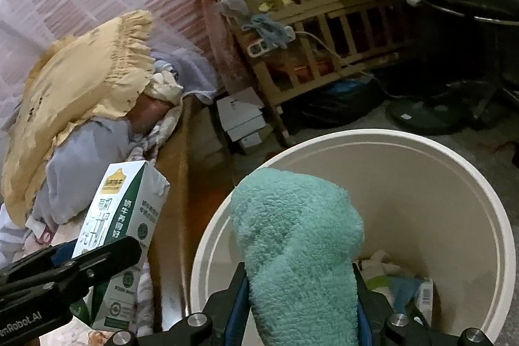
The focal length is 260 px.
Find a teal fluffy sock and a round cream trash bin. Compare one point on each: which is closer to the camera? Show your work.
Teal fluffy sock: at (298, 228), depth ~ 10.5 cm
Round cream trash bin: at (427, 208), depth ~ 26.6 cm
Comparison: 10.5 < 26.6
Closer: teal fluffy sock
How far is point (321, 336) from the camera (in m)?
0.08
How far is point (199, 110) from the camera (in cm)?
65.3
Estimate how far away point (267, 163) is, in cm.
27.6
